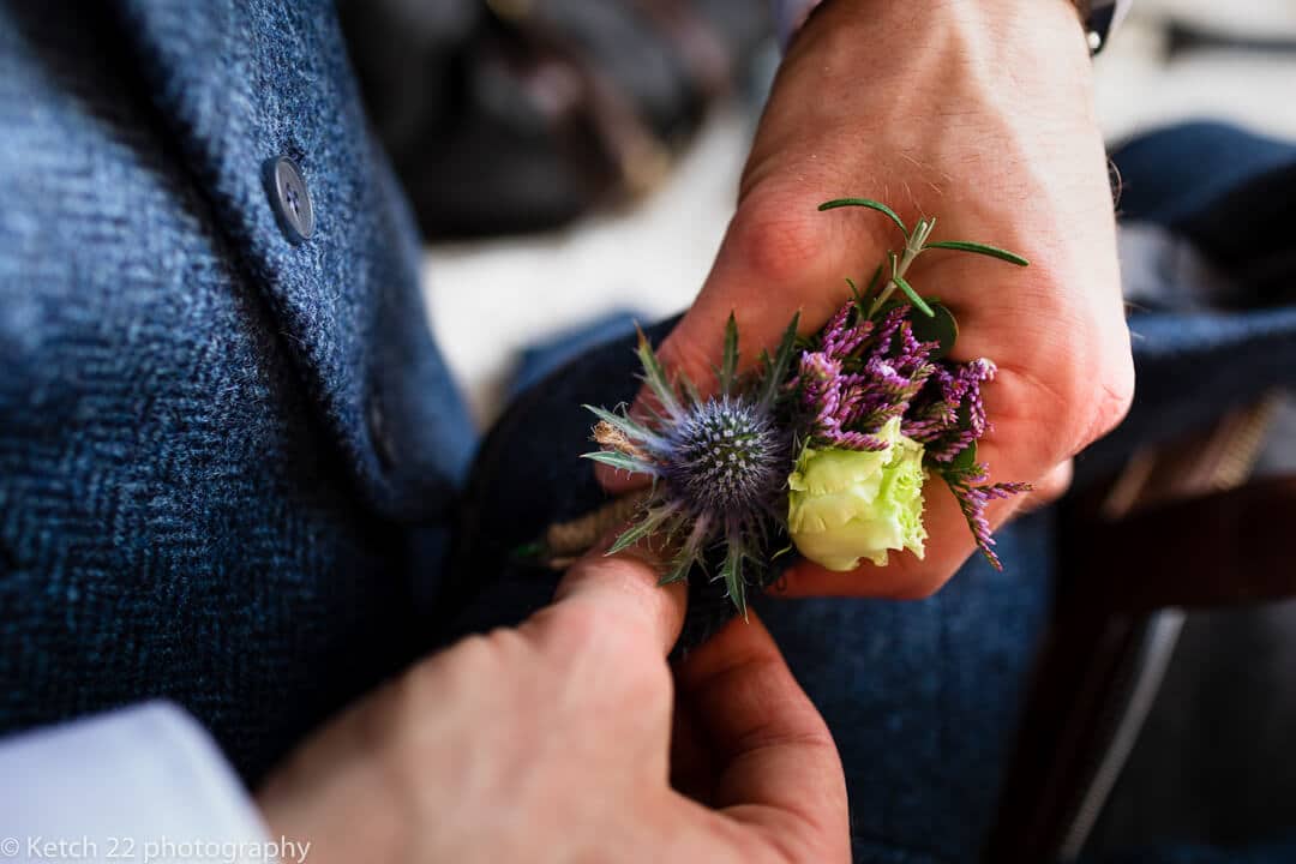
Prompt: Give the depth of the purple statice flower at x=907, y=393 relative to the camera. (in metres)
Response: 0.185 m

Prompt: For this image, determine the depth of the flower arrangement. (in metres)
Response: 0.187 m

Prompt: Let me check the distance from the flower arrangement at x=811, y=436 to the purple statice flower at x=907, y=393. (in metres)
Response: 0.019 m

Prompt: Camera distance of the blue thistle flower at x=708, y=466? (in metres)
Response: 0.191 m

